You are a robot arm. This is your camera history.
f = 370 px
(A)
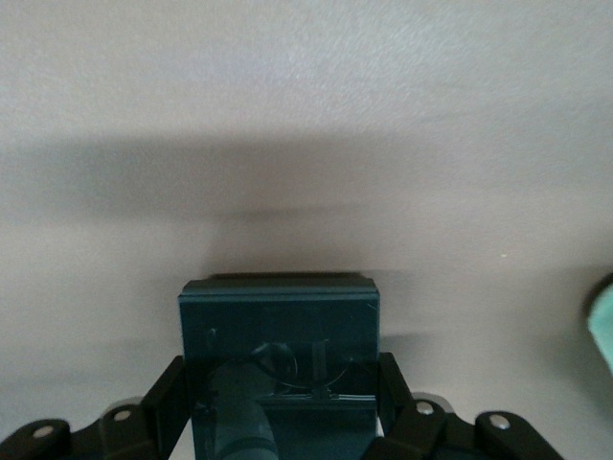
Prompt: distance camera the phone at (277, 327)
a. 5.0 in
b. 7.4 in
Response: a

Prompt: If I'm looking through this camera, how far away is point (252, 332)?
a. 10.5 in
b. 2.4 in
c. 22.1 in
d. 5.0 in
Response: d

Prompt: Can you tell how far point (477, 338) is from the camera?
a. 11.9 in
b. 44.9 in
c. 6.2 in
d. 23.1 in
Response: c

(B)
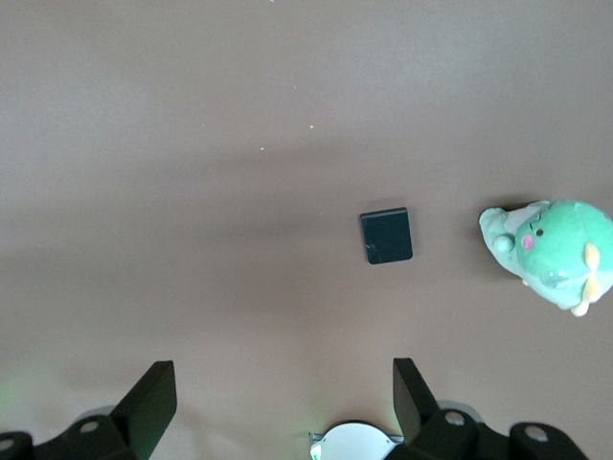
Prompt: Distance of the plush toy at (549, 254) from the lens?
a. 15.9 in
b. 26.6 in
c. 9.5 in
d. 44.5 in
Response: a

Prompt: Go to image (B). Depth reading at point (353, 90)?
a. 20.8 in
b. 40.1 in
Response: a

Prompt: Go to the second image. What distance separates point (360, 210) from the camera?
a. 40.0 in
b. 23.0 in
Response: b

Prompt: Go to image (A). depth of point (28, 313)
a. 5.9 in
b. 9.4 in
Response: a

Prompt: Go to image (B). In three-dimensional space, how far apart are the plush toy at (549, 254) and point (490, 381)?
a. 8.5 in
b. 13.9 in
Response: b

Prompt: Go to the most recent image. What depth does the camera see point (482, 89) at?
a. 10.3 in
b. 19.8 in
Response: b

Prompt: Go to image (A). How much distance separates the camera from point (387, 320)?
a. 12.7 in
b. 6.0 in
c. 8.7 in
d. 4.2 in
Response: b

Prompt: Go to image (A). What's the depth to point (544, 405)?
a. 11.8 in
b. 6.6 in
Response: b

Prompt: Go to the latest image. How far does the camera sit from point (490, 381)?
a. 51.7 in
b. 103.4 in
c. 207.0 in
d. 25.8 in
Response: d

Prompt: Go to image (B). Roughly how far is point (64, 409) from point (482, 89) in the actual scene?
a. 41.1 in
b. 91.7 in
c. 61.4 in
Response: a

